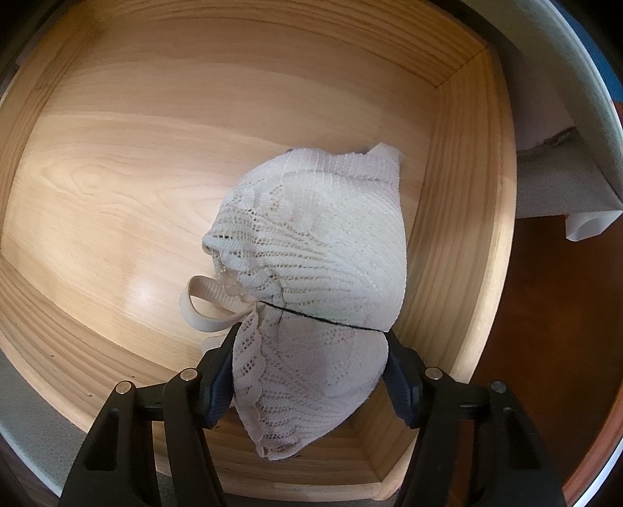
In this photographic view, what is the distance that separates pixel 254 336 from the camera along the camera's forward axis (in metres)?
0.079

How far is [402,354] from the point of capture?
0.296 feet

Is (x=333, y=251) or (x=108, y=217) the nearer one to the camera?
(x=333, y=251)

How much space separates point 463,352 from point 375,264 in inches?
2.17

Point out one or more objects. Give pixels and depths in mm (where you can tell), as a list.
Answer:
- open wooden drawer (116,164): 121 mm
- cream lace bra (312,250)

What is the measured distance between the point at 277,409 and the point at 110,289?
0.144 metres

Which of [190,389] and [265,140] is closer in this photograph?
[190,389]

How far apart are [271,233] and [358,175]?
41 mm

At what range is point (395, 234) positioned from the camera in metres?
0.086

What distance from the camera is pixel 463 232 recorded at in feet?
0.339

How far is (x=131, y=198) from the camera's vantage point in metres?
0.126

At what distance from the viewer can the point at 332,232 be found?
8.1cm

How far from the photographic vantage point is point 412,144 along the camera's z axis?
152 millimetres

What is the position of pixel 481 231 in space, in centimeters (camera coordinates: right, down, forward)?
(7.9, -1.6, 9.0)

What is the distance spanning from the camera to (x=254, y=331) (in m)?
0.079

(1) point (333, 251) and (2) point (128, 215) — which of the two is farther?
(2) point (128, 215)

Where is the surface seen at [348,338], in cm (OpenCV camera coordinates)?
(1.3, 2.6, 8.2)

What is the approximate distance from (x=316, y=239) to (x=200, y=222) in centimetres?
9.0
